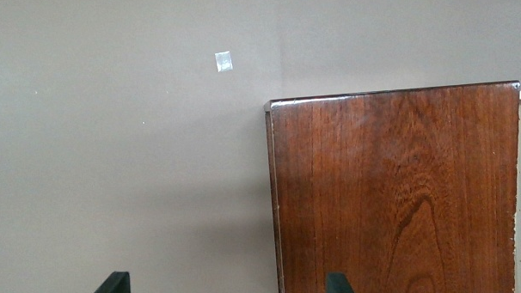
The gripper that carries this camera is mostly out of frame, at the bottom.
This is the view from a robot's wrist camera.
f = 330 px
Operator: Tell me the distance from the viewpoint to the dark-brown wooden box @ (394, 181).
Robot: 0.348 m
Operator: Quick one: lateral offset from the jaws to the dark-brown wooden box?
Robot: right: 0.163 m
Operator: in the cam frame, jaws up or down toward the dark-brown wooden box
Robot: up
